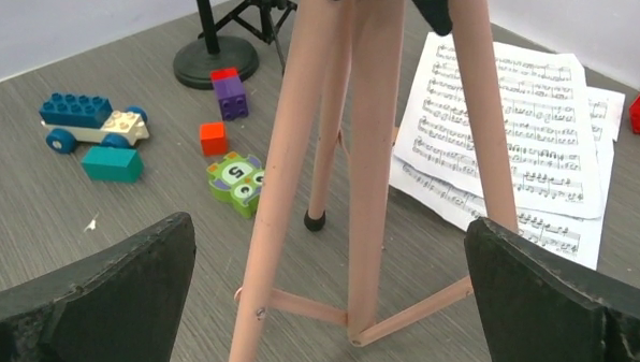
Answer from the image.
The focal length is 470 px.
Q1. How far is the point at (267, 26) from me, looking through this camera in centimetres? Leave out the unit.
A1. 63.2

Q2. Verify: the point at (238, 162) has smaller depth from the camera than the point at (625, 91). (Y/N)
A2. Y

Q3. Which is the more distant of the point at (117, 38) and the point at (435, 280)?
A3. point at (117, 38)

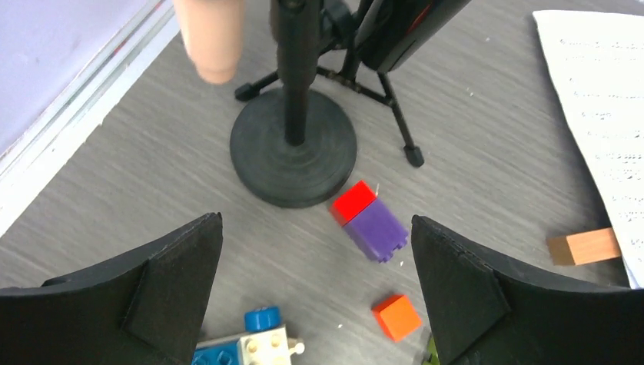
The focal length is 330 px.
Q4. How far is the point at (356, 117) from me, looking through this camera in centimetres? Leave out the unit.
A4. 31.7

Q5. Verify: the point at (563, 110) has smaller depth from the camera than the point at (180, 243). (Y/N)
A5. N

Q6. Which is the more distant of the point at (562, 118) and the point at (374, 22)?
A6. point at (562, 118)

